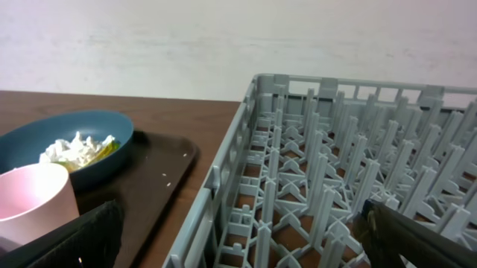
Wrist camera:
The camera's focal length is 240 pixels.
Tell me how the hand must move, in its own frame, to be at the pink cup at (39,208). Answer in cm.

16.9 left, 7.2 down and 8.6 forward

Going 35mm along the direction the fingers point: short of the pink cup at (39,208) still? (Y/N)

Y.

